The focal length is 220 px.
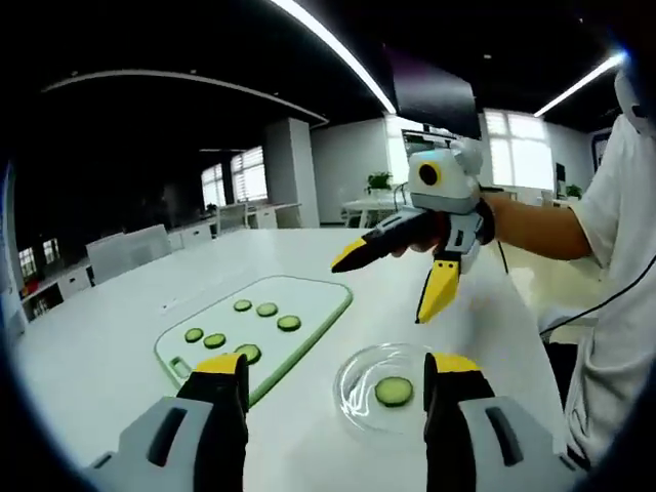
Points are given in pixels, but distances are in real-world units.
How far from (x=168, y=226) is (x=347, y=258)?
4.272 meters

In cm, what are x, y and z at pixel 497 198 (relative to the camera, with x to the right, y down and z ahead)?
(21.7, -6.8, 22.2)

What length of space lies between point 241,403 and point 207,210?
15.841 feet

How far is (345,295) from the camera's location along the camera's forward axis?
0.325 meters

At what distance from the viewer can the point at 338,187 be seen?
4962mm

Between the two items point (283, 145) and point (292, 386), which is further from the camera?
point (283, 145)

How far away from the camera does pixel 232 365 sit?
0.086 meters

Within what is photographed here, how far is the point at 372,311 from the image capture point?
28.6 centimetres

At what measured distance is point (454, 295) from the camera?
15.2 centimetres

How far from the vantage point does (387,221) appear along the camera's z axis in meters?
0.249

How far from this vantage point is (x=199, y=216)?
3.778 metres

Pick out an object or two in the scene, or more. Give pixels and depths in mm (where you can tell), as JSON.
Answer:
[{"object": "clear petri dish", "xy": [354, 384]}, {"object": "green-rimmed white cutting board", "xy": [308, 301], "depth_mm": 317}]

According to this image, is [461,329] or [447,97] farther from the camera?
[447,97]

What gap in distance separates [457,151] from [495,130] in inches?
194.53

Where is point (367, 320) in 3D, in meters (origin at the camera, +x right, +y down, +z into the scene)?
(0.042, 0.090, 0.266)

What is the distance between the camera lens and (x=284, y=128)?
389.8 centimetres

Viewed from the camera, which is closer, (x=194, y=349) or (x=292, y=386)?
(x=292, y=386)

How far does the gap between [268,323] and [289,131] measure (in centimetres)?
445.6
